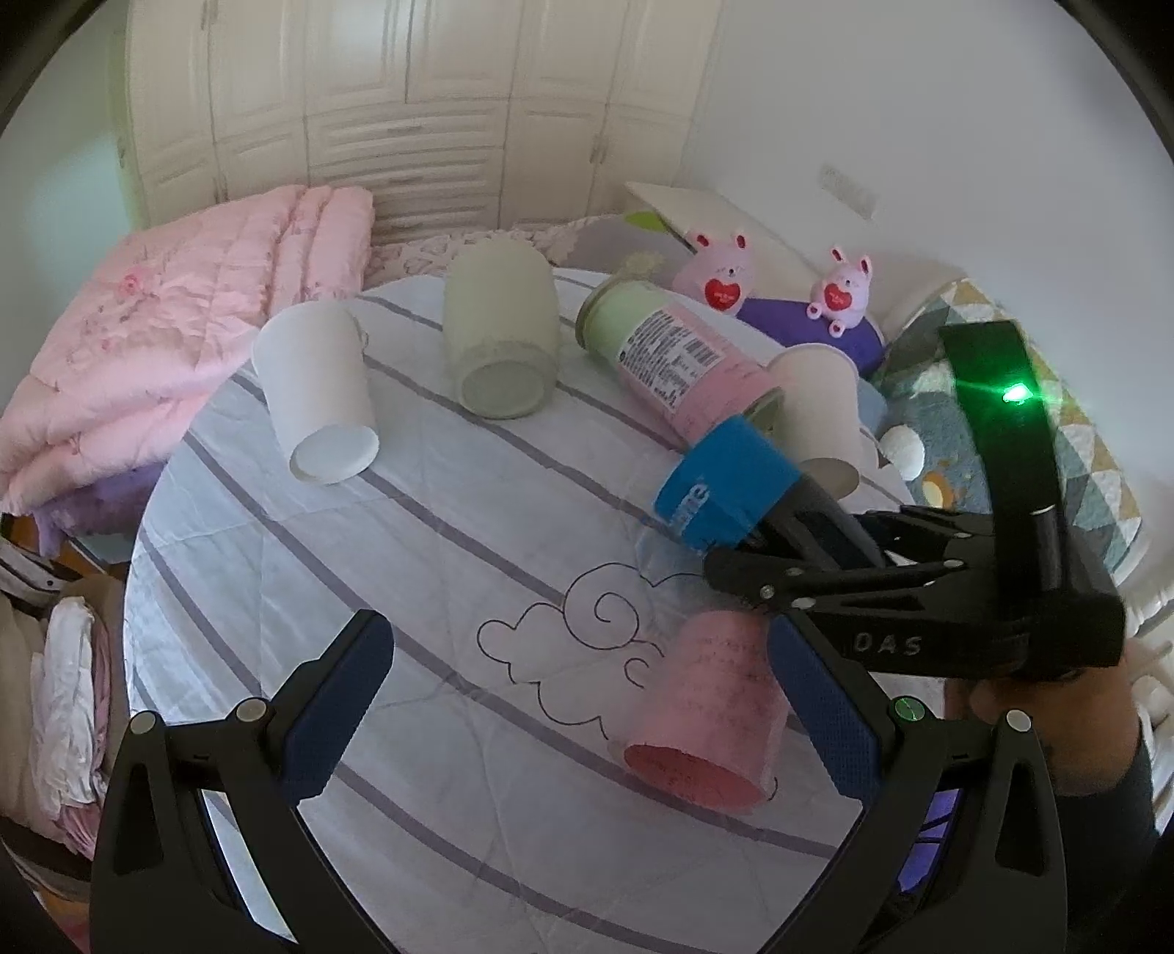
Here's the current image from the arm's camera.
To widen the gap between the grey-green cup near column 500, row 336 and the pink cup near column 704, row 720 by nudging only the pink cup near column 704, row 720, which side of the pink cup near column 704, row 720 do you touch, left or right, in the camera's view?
left
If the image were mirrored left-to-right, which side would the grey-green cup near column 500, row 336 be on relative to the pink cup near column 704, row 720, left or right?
right
